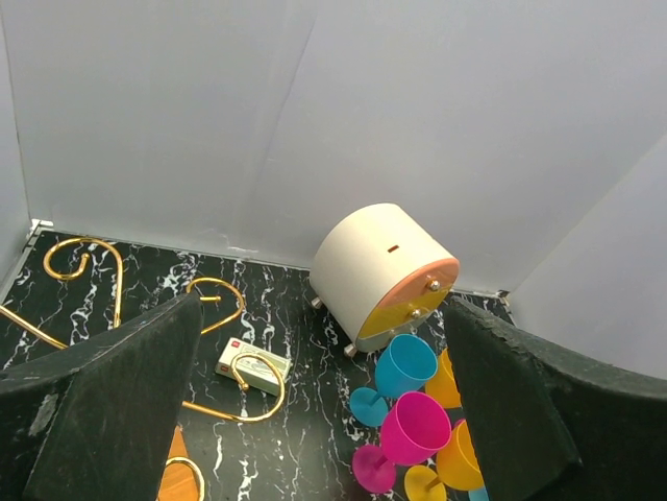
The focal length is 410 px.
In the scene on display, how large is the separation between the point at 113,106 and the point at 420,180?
595 mm

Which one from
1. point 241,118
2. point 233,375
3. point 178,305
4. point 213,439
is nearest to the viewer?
point 178,305

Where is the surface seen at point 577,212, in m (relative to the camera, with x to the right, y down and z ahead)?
(0.622, -0.101, 0.999)

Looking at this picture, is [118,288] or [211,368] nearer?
[211,368]

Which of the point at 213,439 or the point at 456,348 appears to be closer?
the point at 456,348

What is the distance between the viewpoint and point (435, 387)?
0.658m

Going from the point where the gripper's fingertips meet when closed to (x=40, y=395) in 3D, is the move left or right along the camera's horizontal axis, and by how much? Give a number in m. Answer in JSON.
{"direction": "left", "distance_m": 0.046}

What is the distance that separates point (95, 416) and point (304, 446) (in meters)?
0.616

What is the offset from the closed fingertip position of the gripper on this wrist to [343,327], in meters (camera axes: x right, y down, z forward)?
(0.034, 0.116, 0.603)

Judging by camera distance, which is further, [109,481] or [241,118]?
[241,118]

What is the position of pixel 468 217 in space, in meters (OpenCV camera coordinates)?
(0.335, -0.084, 0.961)

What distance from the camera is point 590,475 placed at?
0.223 ft

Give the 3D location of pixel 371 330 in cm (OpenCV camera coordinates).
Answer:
(8.0, 13.5, 71.7)

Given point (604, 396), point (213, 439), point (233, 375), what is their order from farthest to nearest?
1. point (233, 375)
2. point (213, 439)
3. point (604, 396)

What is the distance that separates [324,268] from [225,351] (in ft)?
0.742

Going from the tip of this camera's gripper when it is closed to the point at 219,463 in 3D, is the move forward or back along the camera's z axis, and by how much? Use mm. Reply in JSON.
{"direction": "forward", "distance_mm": 426}

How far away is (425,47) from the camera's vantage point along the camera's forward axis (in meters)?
0.685

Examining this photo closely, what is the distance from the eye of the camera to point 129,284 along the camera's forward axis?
74.3 centimetres

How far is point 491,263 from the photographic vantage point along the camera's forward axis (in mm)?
1084

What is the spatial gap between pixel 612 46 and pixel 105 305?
3.302 feet

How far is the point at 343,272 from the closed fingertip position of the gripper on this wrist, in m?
0.569

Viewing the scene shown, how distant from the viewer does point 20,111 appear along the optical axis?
0.647 m

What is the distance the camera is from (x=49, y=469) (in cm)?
7.0

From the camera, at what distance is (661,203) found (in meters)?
0.828

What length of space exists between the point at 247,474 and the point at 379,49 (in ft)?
2.270

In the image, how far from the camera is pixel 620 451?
6.0 cm

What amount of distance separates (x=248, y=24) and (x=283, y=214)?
36.8cm
